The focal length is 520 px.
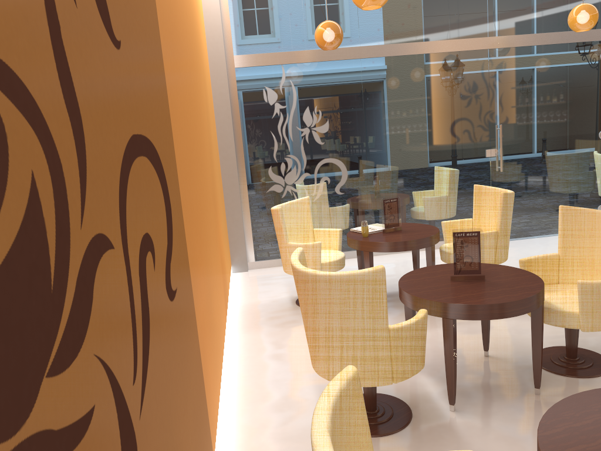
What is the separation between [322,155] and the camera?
21.5ft

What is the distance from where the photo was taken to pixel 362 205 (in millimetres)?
6706

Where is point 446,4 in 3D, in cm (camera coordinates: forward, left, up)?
(639, -180, 271)

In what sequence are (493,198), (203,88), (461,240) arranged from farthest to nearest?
(493,198) → (203,88) → (461,240)

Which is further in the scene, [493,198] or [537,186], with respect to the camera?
[537,186]

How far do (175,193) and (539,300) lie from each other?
2.13m

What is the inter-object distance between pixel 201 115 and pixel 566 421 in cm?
328

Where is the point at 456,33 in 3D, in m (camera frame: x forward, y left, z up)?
(6.46, -1.93, 2.38)

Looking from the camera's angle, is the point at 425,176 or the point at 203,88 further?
the point at 425,176

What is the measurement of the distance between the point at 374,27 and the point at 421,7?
63 cm

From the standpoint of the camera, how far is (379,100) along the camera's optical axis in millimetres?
6502

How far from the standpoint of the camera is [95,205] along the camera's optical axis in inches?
42.0

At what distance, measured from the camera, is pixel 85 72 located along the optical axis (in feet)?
3.59

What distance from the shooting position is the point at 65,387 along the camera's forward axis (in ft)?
2.65

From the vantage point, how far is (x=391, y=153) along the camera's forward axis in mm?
6631

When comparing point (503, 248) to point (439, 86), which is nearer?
point (503, 248)

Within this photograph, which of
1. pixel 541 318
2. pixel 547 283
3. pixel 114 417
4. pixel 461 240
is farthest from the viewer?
pixel 547 283

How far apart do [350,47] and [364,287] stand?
4.53 meters

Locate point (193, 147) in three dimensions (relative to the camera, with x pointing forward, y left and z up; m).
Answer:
(3.23, 0.67, 0.49)

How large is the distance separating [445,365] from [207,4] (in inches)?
193

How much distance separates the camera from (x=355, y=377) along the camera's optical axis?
1489 millimetres

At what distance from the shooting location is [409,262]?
6392 mm

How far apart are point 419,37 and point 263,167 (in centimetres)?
250
